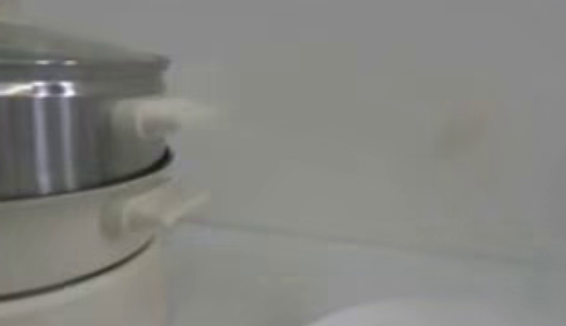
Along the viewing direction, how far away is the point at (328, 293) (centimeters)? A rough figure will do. 59 centimeters.
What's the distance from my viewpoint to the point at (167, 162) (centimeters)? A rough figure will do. 43 centimeters.
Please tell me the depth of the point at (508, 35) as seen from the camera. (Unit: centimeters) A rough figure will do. 66 centimeters.
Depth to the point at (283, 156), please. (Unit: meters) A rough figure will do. 0.74 meters.
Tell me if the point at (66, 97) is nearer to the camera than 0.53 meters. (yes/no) Yes.
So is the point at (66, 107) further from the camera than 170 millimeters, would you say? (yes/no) Yes.
